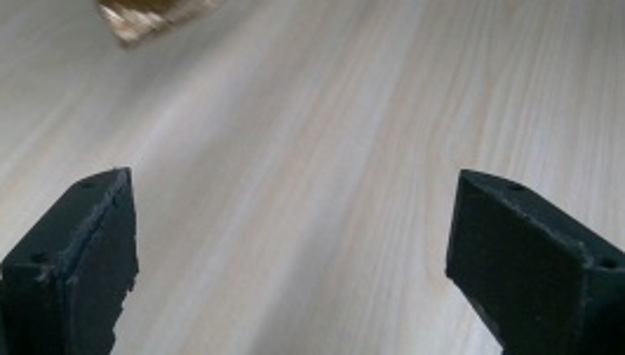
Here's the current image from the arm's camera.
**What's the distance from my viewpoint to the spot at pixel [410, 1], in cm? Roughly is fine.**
About 26 centimetres.

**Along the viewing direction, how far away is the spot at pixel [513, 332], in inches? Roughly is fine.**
I'd say 3 inches.

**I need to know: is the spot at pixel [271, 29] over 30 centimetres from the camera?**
no

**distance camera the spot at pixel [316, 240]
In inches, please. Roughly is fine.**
Around 7 inches.

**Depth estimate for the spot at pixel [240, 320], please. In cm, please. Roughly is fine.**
Roughly 16 centimetres from the viewpoint.

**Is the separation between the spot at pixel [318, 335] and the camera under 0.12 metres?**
no

